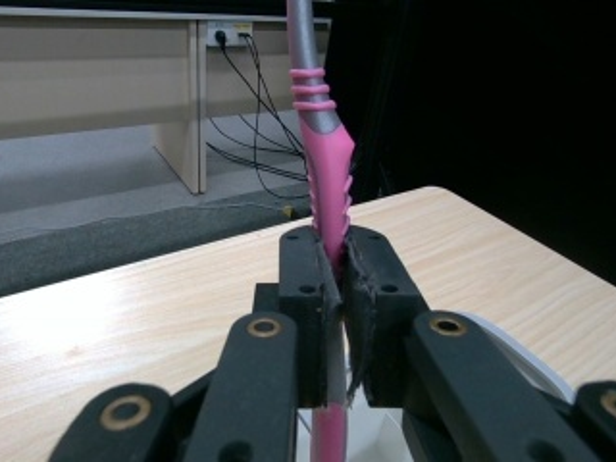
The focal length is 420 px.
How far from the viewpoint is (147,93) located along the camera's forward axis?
4.670ft

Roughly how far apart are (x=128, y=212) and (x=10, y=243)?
1.274ft

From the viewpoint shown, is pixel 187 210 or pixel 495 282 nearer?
pixel 495 282

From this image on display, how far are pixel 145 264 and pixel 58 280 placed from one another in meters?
1.040

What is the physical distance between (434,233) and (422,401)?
456 mm

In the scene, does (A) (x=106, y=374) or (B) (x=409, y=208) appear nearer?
(A) (x=106, y=374)

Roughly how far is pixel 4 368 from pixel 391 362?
314 millimetres

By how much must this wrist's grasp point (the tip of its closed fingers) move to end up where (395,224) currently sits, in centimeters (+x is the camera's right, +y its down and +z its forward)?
(9.9, -1.6, 39.7)

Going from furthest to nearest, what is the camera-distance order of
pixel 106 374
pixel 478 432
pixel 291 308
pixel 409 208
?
pixel 409 208, pixel 106 374, pixel 291 308, pixel 478 432

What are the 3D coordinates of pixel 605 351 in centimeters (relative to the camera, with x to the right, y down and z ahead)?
(26.6, 10.8, 37.9)

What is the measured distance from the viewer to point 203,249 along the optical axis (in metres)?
0.423

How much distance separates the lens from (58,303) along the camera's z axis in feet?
1.106

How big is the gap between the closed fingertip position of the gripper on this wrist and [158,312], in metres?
0.273

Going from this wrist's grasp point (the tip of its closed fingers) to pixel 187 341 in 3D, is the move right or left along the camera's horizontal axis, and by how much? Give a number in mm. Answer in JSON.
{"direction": "left", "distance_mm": 101}

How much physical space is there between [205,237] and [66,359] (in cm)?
123.5

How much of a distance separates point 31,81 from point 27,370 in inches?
49.61

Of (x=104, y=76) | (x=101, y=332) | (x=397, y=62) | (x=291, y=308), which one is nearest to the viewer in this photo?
(x=291, y=308)

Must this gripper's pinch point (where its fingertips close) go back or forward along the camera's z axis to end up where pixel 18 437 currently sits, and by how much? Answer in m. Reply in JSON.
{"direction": "forward", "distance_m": 0.133}

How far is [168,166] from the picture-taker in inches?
74.90

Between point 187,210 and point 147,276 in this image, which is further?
point 187,210

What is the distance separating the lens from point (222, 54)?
58.58 inches

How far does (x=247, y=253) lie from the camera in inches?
16.89

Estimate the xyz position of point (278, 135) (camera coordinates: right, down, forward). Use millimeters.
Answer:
(-160, -503, 2206)

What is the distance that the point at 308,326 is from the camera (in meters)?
0.076

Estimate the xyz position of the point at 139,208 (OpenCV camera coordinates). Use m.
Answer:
(-0.653, -0.086, 1.598)

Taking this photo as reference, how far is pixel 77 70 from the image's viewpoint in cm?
127.5

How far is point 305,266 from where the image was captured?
0.085m
